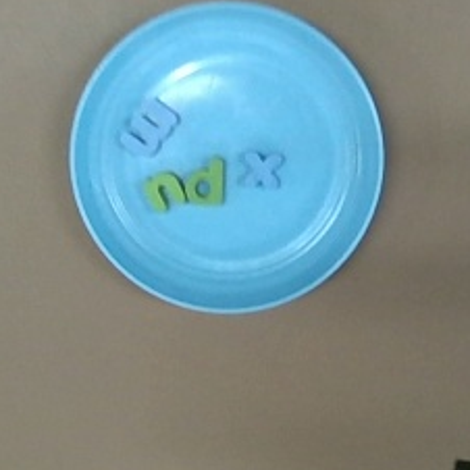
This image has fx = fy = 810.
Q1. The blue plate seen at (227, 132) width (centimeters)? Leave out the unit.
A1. 19.9

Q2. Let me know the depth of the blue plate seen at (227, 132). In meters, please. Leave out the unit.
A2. 0.531

